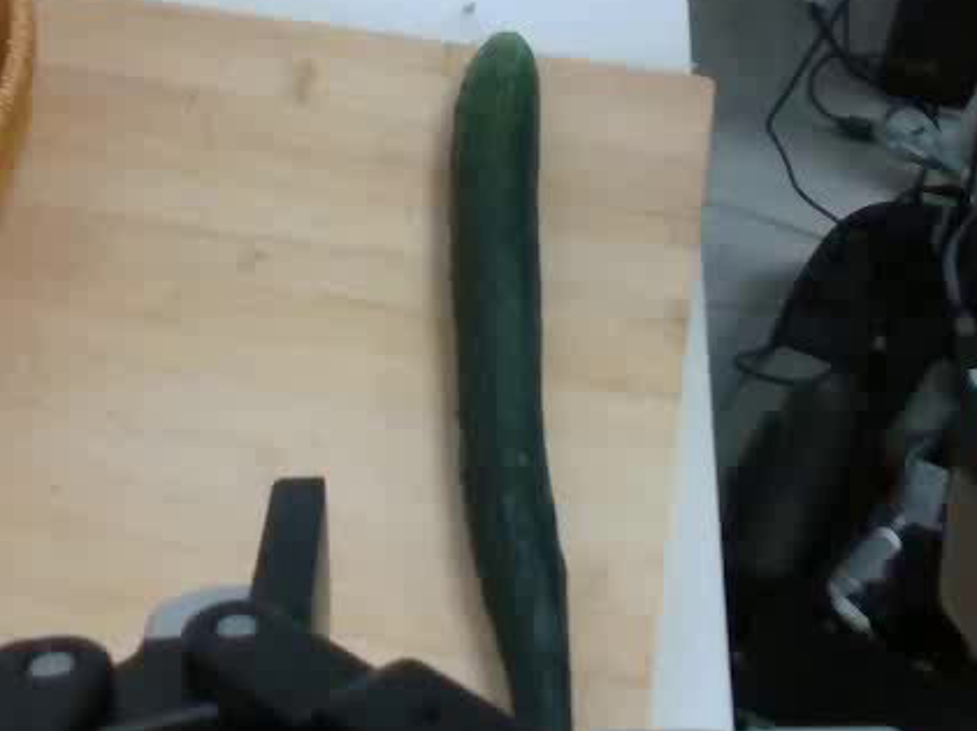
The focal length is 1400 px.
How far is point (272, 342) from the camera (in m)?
0.598
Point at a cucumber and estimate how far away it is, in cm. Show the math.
Location: (502, 381)
Endpoints: (456, 391), (542, 386)
Size in pixels = √((542 - 456)² + (391 - 386)²) = 86 px
Actual size ≈ 3.4 cm
Depth = focal length · actual size / size in pixels = 1400 · 3.4 / 86 = 55.3 cm
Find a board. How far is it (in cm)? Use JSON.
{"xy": [198, 402], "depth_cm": 58.5}
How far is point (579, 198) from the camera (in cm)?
63.2
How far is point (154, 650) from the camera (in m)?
0.140
